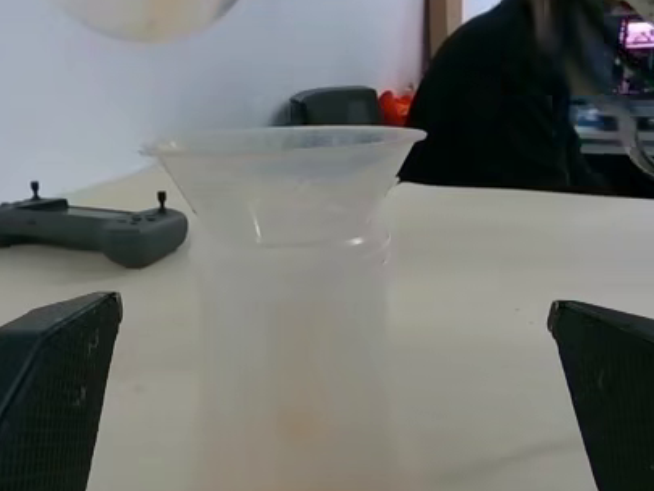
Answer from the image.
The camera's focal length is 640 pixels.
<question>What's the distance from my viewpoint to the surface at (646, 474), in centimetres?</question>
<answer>around 7.6 cm</answer>
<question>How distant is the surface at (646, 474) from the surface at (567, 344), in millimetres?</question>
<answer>around 26 mm</answer>
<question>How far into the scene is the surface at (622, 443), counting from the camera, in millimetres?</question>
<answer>around 82 mm</answer>
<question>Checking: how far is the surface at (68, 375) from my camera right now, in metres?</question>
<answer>around 0.074 m</answer>
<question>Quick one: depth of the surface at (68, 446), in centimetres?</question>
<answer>around 7.3 cm</answer>
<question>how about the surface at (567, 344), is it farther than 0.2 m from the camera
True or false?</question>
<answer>false</answer>
